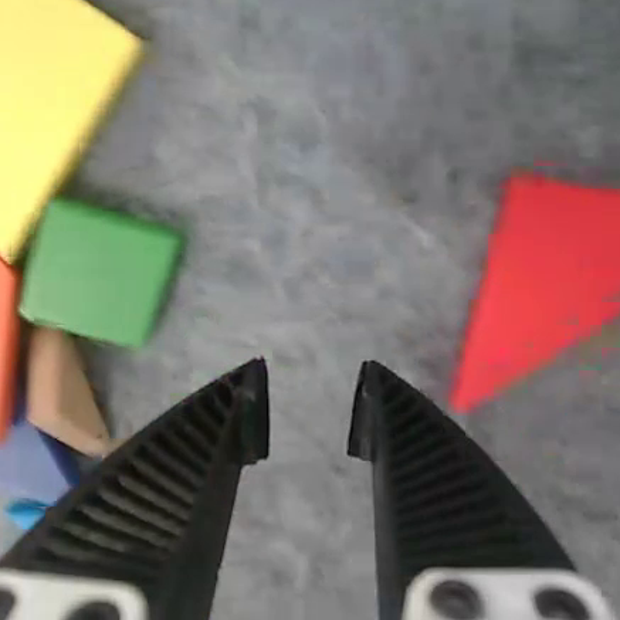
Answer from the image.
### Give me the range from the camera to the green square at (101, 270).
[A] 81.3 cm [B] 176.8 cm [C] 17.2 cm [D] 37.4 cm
[C]

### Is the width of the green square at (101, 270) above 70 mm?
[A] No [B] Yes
[A]

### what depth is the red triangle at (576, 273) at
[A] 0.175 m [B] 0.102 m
[A]

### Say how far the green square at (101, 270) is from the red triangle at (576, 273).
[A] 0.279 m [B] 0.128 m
[B]

